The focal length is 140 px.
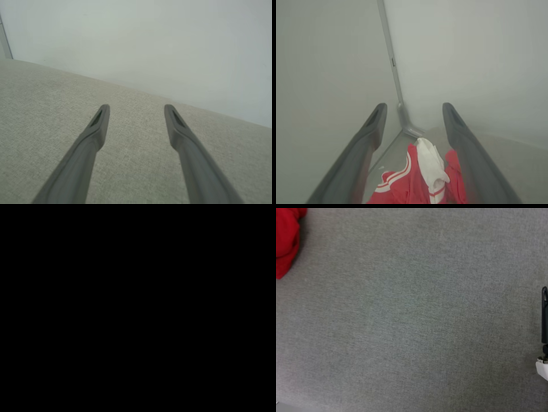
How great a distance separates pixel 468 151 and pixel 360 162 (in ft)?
0.167

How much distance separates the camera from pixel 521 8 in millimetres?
310

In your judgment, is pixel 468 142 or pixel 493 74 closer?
pixel 468 142

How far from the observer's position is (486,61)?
1.375 ft

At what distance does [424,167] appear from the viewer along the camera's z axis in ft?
0.849

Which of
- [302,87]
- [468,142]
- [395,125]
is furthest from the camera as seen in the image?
[395,125]

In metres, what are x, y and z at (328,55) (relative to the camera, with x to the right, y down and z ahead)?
(-0.233, -0.132, 0.395)

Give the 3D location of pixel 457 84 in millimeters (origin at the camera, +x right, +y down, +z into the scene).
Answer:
(169, -65, 518)

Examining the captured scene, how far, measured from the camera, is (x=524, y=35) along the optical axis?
33.4 cm

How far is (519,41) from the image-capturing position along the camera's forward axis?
0.346 m

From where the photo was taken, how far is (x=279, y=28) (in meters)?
0.300

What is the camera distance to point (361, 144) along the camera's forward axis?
7.2cm

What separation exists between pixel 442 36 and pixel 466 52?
95mm

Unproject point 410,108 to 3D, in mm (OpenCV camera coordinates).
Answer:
(-8, 35, 741)

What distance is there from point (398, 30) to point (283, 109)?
1.413 feet

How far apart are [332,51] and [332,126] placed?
23.6 centimetres

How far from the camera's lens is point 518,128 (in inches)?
18.66

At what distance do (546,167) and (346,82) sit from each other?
1.869 ft

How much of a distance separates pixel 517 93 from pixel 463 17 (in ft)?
0.934

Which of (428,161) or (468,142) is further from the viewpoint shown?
(428,161)

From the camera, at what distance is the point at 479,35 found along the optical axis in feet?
1.281

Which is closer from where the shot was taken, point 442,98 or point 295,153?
point 295,153

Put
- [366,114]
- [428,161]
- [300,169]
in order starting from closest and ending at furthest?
[428,161], [300,169], [366,114]
